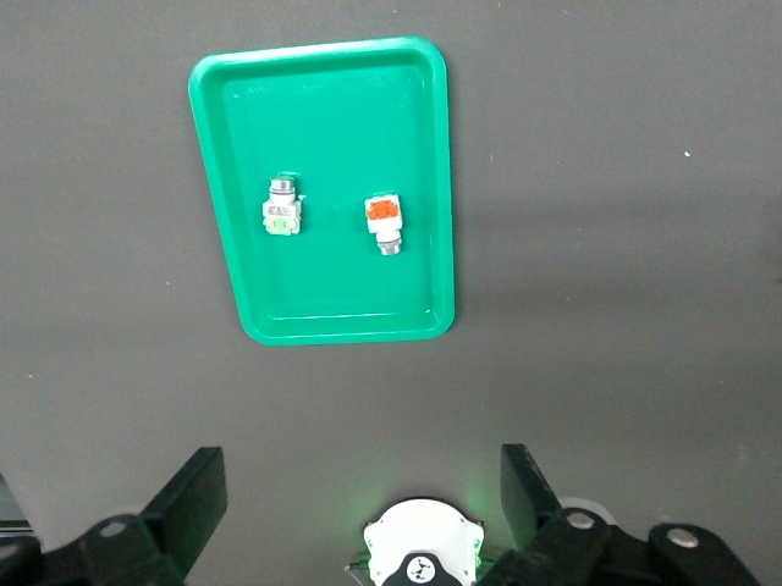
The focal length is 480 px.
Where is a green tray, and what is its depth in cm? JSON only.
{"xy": [343, 116], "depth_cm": 50.9}
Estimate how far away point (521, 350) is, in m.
0.614
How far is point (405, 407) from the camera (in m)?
0.660
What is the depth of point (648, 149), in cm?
50.5
